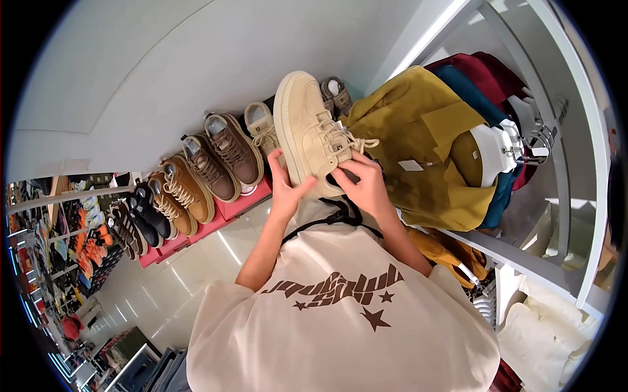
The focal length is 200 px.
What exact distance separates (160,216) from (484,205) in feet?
3.329

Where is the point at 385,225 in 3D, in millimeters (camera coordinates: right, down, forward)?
(139, 52, 399)

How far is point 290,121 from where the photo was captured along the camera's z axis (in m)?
0.342

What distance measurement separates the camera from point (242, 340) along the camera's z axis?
20.1cm

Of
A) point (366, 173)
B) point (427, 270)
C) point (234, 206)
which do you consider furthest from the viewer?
point (234, 206)

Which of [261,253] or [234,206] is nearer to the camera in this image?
[261,253]

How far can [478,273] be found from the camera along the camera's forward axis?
71.8 centimetres

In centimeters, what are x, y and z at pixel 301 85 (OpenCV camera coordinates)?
(-2.9, -20.4, 31.7)

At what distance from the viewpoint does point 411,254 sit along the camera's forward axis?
0.414 m

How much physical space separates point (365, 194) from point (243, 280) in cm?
33.1

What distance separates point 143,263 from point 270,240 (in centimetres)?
83.5

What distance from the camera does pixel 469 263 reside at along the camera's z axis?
0.779 meters

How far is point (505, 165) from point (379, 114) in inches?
13.87

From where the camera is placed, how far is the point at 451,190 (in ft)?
1.252

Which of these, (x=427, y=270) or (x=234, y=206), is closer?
(x=427, y=270)

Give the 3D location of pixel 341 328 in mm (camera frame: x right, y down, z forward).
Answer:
(27, 153, 204)

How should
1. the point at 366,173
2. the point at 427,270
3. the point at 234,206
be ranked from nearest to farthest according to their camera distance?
the point at 366,173 → the point at 427,270 → the point at 234,206

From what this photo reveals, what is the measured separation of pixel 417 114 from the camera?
40.1 cm

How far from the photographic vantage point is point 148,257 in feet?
2.203

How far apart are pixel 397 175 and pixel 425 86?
52.3cm

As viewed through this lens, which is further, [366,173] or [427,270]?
[427,270]

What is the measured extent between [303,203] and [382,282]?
0.359m

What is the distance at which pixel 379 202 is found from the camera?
0.371 meters
